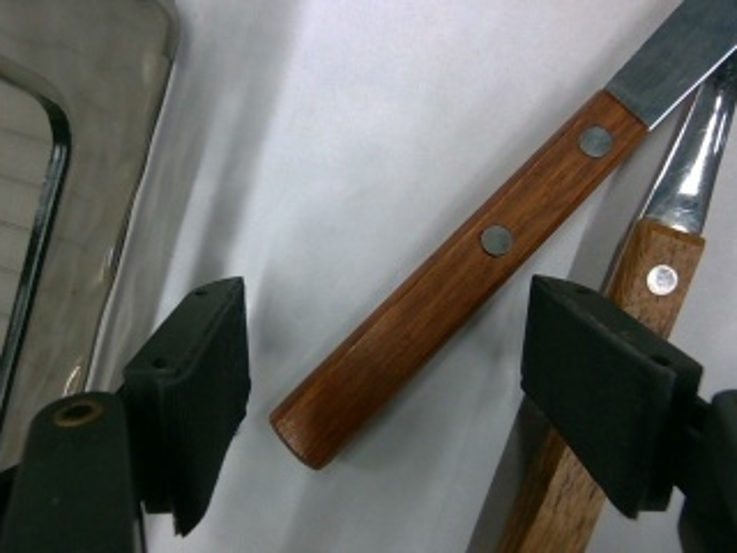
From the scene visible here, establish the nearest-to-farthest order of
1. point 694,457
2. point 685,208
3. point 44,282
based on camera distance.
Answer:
1. point 694,457
2. point 44,282
3. point 685,208

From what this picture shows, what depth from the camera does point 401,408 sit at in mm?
115

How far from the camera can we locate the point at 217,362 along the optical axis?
7.8 cm

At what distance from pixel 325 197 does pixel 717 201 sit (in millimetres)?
86

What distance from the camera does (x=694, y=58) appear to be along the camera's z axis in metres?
0.104

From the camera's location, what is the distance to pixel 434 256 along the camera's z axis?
0.348 feet

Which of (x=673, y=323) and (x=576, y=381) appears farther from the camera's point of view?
(x=673, y=323)

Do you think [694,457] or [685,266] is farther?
[685,266]

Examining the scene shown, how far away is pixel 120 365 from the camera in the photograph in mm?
114

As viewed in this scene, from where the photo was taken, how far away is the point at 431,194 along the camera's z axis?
112 mm

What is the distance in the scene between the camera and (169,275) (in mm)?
113

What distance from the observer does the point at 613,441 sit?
0.236 feet

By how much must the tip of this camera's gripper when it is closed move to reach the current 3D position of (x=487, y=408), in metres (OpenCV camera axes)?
(0.022, 0.022, 0.000)

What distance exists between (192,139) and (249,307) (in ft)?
0.133

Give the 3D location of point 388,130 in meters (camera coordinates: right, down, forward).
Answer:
(0.004, -0.033, 0.112)

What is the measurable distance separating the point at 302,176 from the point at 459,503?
8.3 cm

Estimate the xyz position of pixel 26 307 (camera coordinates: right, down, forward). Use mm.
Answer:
(-58, 5, 82)

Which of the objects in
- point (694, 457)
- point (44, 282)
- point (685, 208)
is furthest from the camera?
point (685, 208)

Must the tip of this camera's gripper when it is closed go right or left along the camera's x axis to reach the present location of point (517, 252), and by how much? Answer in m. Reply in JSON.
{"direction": "right", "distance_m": 0.026}

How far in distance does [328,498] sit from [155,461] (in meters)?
0.060

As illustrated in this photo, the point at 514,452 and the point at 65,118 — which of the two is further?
the point at 514,452

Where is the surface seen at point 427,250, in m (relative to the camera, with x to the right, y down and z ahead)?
(0.013, -0.006, 0.113)

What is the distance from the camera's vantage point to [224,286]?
3.52 inches

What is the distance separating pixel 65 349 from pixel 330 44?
0.281 ft

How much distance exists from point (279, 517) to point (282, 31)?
111 mm

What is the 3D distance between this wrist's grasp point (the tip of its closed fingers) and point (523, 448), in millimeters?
44

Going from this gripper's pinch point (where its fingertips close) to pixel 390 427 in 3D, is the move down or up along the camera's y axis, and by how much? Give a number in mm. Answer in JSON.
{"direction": "down", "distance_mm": 27}
